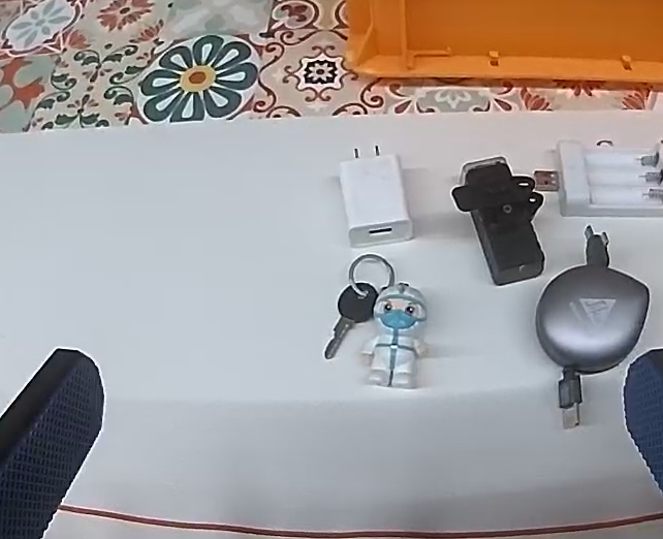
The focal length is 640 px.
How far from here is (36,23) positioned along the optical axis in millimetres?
518

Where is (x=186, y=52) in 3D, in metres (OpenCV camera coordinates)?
(-0.115, -0.166, 0.464)

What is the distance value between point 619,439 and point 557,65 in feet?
0.810

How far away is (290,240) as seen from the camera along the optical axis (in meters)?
0.366

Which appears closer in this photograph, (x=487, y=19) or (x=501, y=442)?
(x=501, y=442)

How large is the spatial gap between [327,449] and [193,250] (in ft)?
0.469

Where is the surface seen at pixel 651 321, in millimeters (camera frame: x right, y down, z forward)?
(171, 33, 311)

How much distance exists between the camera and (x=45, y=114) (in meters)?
0.449

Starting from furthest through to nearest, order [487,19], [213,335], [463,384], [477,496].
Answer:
1. [487,19]
2. [213,335]
3. [463,384]
4. [477,496]

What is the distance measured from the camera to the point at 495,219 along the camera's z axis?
1.065 feet

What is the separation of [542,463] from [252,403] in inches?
5.76

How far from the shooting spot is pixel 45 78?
0.471 meters

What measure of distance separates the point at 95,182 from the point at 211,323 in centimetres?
14.1

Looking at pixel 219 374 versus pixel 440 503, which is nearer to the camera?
pixel 440 503

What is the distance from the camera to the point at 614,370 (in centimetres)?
30.2

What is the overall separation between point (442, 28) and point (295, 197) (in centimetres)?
14.6

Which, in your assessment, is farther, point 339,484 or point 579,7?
point 579,7

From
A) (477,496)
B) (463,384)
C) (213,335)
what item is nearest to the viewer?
(477,496)

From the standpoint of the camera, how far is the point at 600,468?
0.278 meters

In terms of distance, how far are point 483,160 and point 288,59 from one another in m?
0.177

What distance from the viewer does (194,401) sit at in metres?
0.322

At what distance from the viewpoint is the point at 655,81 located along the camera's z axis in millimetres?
377

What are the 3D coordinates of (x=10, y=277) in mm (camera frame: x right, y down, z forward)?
(-207, 11, 374)
